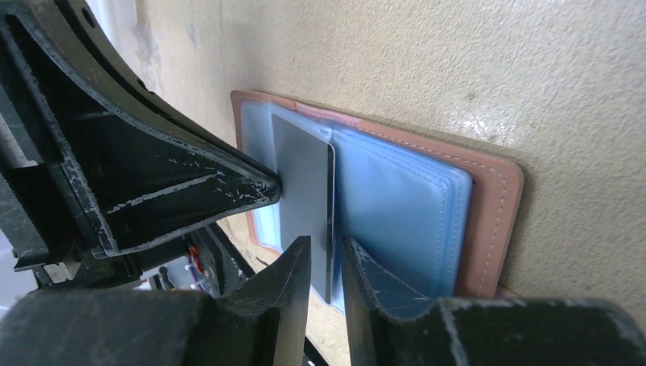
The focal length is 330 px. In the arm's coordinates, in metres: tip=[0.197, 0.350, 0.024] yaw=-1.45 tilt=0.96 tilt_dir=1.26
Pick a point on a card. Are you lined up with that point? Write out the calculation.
Card: at (305, 191)
Going straight down, the gripper lands at: (329, 243)
Gap right in the image ≈ -0.020 m
Gap up in the image ≈ 0.018 m
Image right, in the arm's axes = (cos(yaw), sin(yaw)) = (cos(-1.45), sin(-1.45)) = (0.121, -0.993)
Image up, in the arm's axes = (-sin(yaw), cos(yaw)) = (0.993, 0.121)
Move = gap right * image right + gap up * image up = -0.020 * (0.121, -0.993) + 0.018 * (0.993, 0.121) = (0.015, 0.022) m
New position = tip + move = (0.197, 0.350) + (0.015, 0.022) = (0.212, 0.372) m
Length of the move = sqrt(0.015^2 + 0.022^2) = 0.027 m
Lined up (within 0.02 m)? 0.027 >= 0.02, so no
